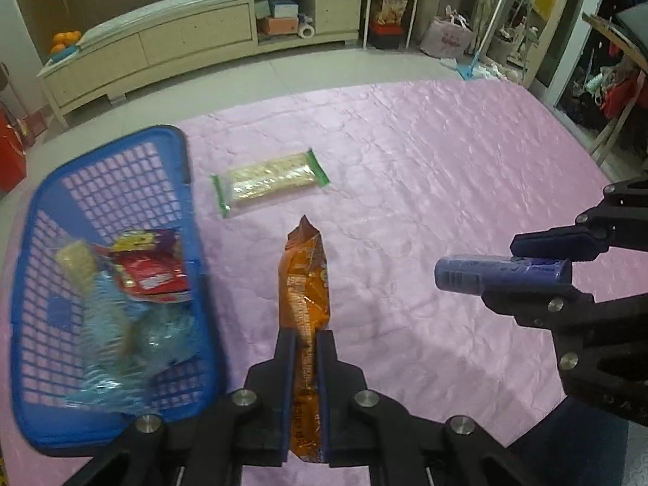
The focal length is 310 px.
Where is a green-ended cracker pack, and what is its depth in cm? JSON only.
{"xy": [271, 179], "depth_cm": 36.5}
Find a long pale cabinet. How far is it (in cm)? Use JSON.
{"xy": [196, 36], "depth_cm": 115.6}
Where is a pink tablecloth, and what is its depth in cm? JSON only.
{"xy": [426, 179], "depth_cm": 38.5}
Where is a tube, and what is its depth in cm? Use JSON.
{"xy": [501, 273], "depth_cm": 12.9}
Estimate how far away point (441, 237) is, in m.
0.339
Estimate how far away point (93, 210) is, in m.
0.287
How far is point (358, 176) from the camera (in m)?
0.386
